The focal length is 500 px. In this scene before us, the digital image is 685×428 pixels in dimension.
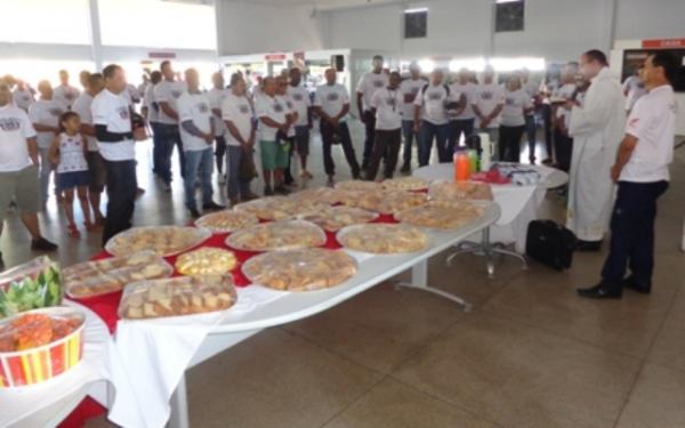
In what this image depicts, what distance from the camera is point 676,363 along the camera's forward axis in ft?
8.71

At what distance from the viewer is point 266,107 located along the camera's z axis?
6.46 m

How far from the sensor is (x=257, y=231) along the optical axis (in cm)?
230

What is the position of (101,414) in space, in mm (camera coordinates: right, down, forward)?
(-1101, 917, 2271)

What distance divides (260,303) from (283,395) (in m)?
0.95

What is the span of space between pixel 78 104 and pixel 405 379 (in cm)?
470

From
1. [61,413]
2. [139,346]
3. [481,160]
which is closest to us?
[61,413]

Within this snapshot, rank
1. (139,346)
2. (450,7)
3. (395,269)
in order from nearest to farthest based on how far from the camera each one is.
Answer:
(139,346) < (395,269) < (450,7)

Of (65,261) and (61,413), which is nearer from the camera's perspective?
(61,413)

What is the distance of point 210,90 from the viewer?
758 centimetres

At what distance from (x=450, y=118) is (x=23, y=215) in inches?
222

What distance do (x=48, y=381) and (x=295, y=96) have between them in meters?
6.58

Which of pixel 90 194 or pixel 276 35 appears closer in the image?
pixel 90 194

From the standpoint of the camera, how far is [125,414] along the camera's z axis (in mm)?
1554

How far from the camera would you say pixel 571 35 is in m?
13.7

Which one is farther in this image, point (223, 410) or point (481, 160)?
point (481, 160)

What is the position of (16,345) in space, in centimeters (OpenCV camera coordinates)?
(-83, 34, 128)

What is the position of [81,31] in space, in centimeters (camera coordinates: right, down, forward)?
(-698, -489, 1333)

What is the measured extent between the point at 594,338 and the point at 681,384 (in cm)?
50

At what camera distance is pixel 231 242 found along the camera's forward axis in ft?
7.25

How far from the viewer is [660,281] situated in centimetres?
375

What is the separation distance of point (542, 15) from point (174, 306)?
1515cm

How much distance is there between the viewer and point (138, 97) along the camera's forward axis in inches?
404
